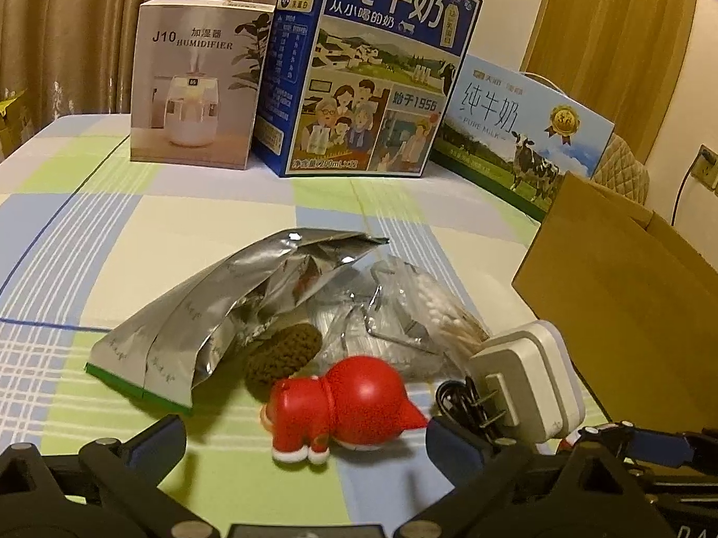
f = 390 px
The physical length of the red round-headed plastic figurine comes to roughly 64 mm.
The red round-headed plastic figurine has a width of 38 mm.
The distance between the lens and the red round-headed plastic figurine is 168 mm.
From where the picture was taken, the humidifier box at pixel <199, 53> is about 306 mm away.
